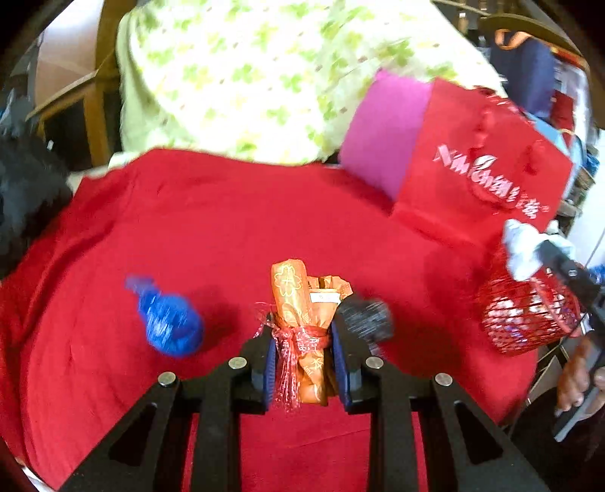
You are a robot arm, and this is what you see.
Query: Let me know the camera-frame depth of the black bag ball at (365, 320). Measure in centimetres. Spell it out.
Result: Twenty-five centimetres
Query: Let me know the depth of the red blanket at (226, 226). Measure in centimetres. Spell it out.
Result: Forty-two centimetres
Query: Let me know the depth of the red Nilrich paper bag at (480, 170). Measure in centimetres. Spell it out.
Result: Thirty-four centimetres
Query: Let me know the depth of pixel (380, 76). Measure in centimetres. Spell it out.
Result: Fifty-six centimetres
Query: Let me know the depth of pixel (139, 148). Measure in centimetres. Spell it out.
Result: Seventy-three centimetres
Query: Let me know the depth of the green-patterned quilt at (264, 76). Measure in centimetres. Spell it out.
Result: Seventy-one centimetres
